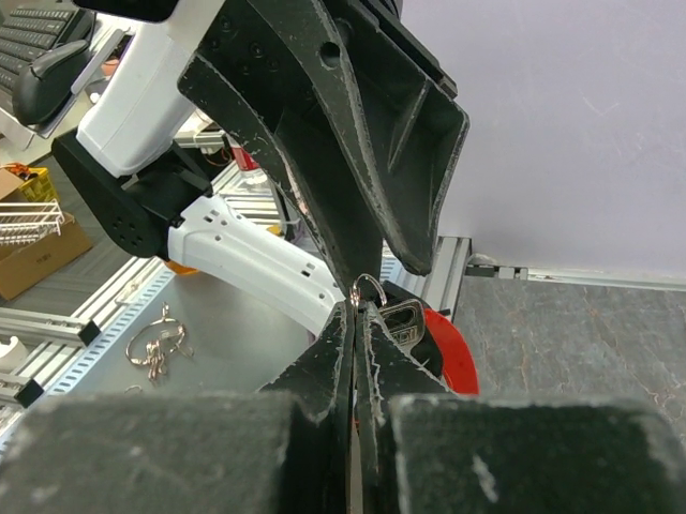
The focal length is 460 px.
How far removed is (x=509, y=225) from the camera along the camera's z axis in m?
0.674

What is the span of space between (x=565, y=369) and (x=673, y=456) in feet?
1.754

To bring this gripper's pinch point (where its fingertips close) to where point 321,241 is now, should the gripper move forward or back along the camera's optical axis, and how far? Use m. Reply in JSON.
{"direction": "forward", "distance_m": 0.024}

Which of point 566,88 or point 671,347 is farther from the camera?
point 566,88

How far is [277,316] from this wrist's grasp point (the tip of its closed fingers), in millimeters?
521

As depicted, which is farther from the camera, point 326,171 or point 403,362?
point 326,171

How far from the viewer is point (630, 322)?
0.535 metres

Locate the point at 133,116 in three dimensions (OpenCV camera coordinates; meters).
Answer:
(-0.158, -0.106, 0.355)

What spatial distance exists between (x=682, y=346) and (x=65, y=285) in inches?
98.69

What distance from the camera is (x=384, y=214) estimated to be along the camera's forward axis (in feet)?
0.488

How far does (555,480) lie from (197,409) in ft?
0.082

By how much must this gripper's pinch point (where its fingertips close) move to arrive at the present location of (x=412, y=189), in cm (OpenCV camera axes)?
(2.0, -4.1, 1.5)

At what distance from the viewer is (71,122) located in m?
0.515

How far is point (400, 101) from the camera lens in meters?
0.183

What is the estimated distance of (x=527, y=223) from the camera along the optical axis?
662mm

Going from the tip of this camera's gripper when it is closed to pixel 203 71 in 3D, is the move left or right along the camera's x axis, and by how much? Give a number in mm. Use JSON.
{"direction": "left", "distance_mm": 59}

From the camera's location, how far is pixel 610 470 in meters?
0.030

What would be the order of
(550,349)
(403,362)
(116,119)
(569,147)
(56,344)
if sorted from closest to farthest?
(403,362)
(116,119)
(550,349)
(569,147)
(56,344)

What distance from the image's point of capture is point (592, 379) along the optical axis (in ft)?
1.596

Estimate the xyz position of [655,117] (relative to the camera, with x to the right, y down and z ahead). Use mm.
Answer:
(364, -163, 522)

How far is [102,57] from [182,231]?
20.8cm

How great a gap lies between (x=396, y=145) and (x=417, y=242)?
39 millimetres

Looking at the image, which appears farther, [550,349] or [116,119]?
[550,349]

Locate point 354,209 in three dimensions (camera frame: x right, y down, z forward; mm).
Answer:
(5, -19, 183)

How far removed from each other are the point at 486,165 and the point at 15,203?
2594mm

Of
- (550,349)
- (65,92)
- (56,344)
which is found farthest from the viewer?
(56,344)

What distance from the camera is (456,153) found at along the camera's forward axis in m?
0.183
